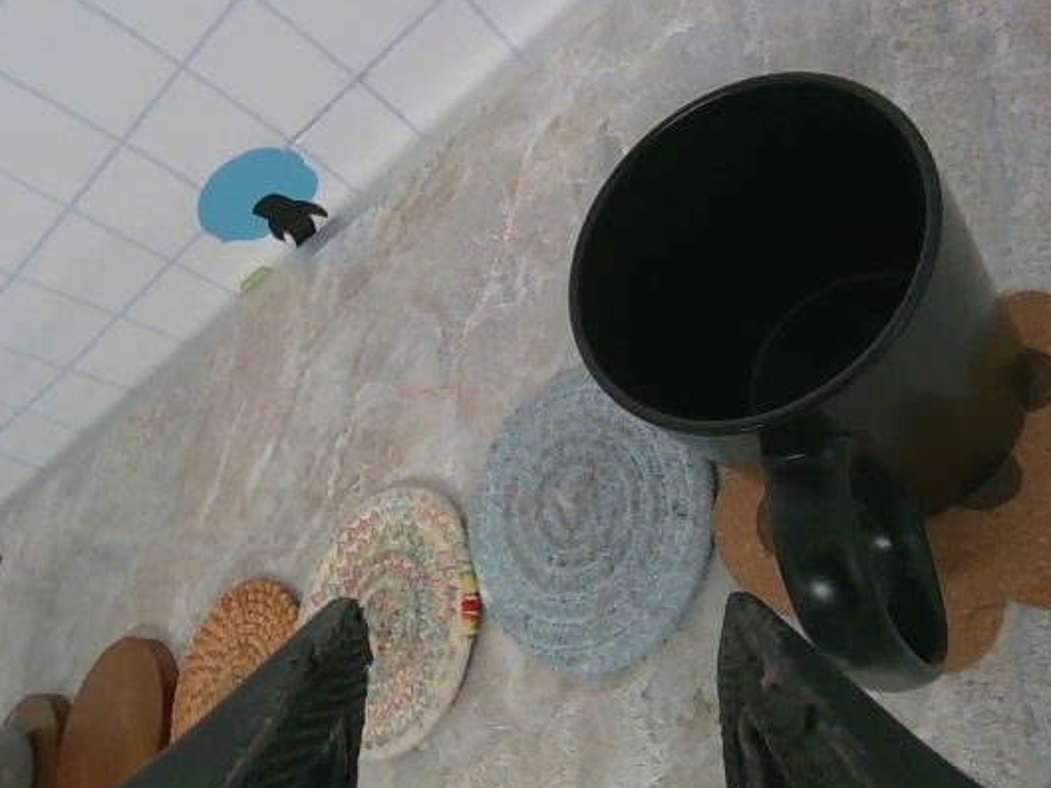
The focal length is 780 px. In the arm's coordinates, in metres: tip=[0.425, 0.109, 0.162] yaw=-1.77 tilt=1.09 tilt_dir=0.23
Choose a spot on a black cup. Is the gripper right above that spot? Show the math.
Black cup: at (785, 302)
Spot straight below the gripper: (910, 700)
Error right in the picture ≈ -0.006 m
Error up in the picture ≈ 0.111 m
Picture right, in the arm's axes = (cos(yaw), sin(yaw)) = (cos(-1.77), sin(-1.77)) = (-0.198, -0.980)
Picture up, in the arm's axes = (-sin(yaw), cos(yaw)) = (0.980, -0.198)
Move = error right * picture right + error up * picture up = -0.006 * (-0.198, -0.980) + 0.111 * (0.980, -0.198) = (0.110, -0.016) m
Target = tip + move = (0.425, 0.109) + (0.110, -0.016) = (0.535, 0.093) m
Distance to move = sqrt(0.110^2 + (-0.016)^2) = 0.111 m
Lined up (within 0.02 m)? 0.111 >= 0.02, so no
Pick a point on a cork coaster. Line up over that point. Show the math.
Cork coaster: at (251, 620)
Spot straight below the gripper: (910, 700)
Error right in the picture ≈ -0.293 m
Error up in the picture ≈ 0.048 m
Picture right, in the arm's axes = (cos(yaw), sin(yaw)) = (cos(-1.77), sin(-1.77)) = (-0.198, -0.980)
Picture up, in the arm's axes = (-sin(yaw), cos(yaw)) = (0.980, -0.198)
Move = error right * picture right + error up * picture up = -0.293 * (-0.198, -0.980) + 0.048 * (0.980, -0.198) = (0.105, 0.278) m
Target = tip + move = (0.425, 0.109) + (0.105, 0.278) = (0.530, 0.387) m
Distance to move = sqrt(0.105^2 + 0.278^2) = 0.297 m
Lined up before moving (within 0.02 m)? 0.297 >= 0.02, so no
